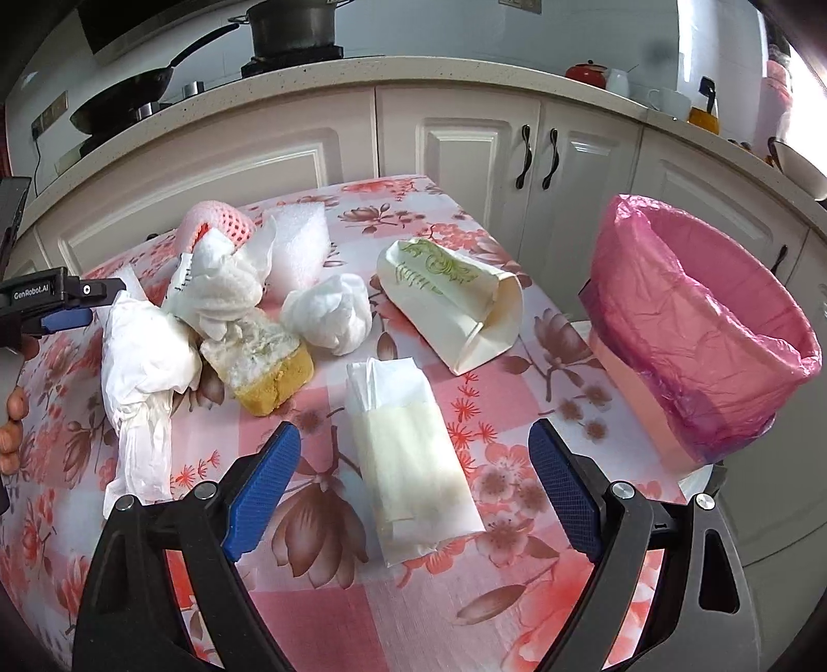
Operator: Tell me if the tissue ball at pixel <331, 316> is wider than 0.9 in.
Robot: Yes.
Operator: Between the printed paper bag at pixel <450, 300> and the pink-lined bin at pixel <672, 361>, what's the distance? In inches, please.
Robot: 6 in.
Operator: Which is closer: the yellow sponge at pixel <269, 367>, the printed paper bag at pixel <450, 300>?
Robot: The yellow sponge.
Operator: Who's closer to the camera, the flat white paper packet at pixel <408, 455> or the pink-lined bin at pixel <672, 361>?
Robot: The flat white paper packet.
